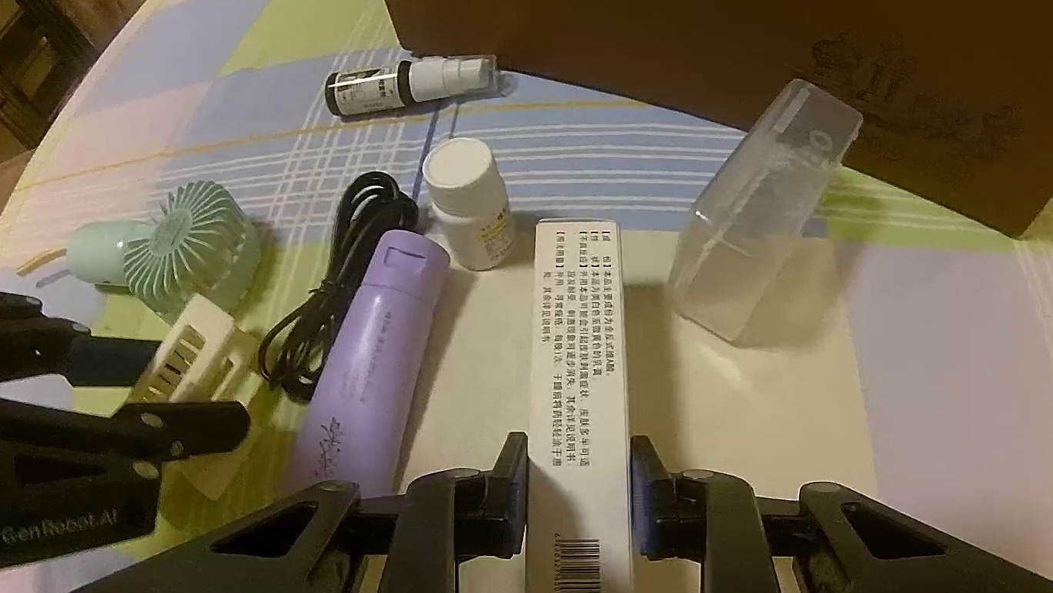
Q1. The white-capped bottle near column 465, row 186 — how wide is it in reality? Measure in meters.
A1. 0.026

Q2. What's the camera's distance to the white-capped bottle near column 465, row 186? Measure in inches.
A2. 7.1

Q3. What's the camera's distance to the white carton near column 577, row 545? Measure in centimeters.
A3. 11.8

